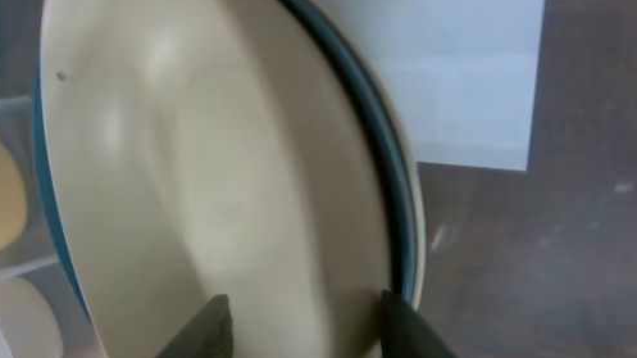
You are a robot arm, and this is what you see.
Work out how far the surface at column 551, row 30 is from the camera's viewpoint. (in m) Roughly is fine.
~0.15 m
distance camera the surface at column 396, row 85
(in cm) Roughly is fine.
~18 cm
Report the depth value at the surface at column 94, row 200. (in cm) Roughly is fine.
~17 cm
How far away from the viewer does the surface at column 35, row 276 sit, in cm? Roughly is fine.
~36 cm
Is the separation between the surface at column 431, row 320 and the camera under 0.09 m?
no
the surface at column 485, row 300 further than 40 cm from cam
no
